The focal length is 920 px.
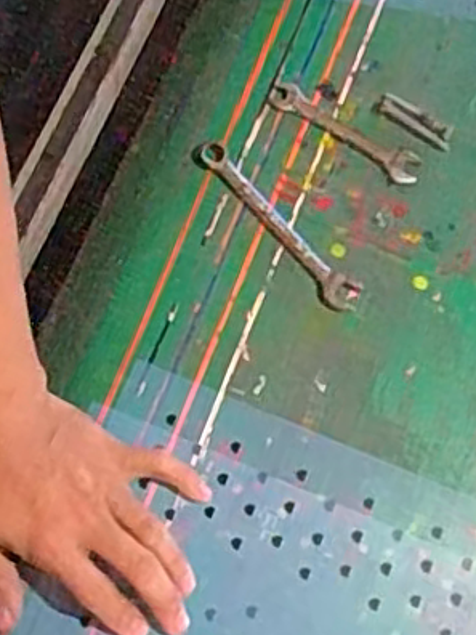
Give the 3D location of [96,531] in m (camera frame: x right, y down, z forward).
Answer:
(-0.079, 0.119, 0.510)

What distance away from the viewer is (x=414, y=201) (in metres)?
0.635

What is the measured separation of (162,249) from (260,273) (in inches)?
2.64

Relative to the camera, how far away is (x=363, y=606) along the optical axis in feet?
1.805

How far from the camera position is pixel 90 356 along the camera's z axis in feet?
1.927

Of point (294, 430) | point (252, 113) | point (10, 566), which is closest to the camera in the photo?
point (10, 566)

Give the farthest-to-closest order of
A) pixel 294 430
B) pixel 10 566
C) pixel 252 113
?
pixel 252 113
pixel 294 430
pixel 10 566

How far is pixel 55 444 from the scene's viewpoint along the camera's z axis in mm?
526

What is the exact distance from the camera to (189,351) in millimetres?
590

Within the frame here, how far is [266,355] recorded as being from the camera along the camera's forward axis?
0.593m

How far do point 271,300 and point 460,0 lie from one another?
0.279m

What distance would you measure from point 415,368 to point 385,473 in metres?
0.072

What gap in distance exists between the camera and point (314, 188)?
24.95 inches

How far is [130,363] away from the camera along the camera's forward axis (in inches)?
22.99

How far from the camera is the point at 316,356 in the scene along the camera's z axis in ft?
1.954

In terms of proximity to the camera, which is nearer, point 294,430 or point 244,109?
point 294,430

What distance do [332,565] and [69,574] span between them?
0.513 feet

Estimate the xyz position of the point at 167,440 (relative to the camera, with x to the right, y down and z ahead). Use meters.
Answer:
(-0.044, 0.076, 0.570)

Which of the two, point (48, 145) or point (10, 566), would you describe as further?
point (48, 145)

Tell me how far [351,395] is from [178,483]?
124 mm

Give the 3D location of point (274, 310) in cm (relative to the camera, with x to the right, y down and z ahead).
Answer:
(2.3, -0.5, 60.3)

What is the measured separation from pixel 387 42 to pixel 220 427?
0.309 metres

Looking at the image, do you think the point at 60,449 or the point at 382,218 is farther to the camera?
the point at 382,218
